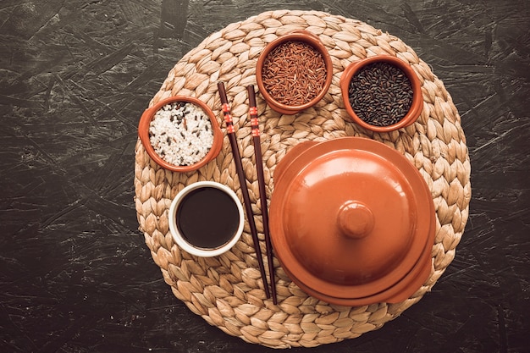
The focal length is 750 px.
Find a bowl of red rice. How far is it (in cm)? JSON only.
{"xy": [294, 72], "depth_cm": 77.3}
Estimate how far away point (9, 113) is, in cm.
87.5
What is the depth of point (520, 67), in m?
0.864
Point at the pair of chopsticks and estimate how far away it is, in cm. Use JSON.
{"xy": [260, 184], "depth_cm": 78.1}
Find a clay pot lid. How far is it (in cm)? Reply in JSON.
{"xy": [351, 222], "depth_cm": 67.0}
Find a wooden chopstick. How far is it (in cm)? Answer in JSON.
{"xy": [262, 186], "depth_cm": 78.1}
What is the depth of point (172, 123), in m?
0.775
